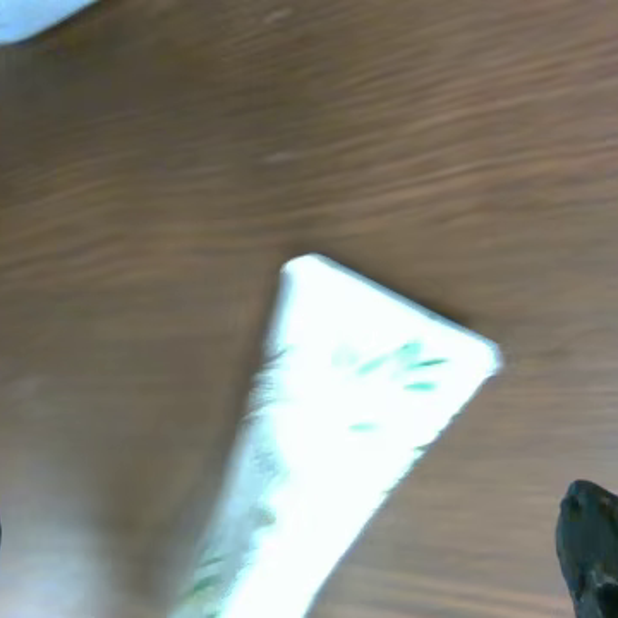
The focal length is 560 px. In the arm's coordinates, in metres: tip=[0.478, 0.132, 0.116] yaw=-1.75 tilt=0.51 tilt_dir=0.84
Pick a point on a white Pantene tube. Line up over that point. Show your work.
White Pantene tube: at (373, 371)
Going straight down, the gripper lands at: (415, 353)
Error right in the picture ≈ -0.015 m
Error up in the picture ≈ -0.009 m
Picture right, in the arm's axes = (cos(yaw), sin(yaw)) = (cos(-1.75), sin(-1.75)) = (-0.178, -0.984)
Picture up, in the arm's axes = (-sin(yaw), cos(yaw)) = (0.984, -0.178)
Move = error right × picture right + error up × picture up = -0.015 × (-0.178, -0.984) + (-0.009) × (0.984, -0.178) = (-0.006, 0.016) m
New position = tip + move = (0.478, 0.132) + (-0.006, 0.016) = (0.472, 0.148) m
Distance to move = √((-0.006)² + 0.016²) = 0.017 m
Lined up already (within 0.02 m)? 0.017 < 0.02, so yes
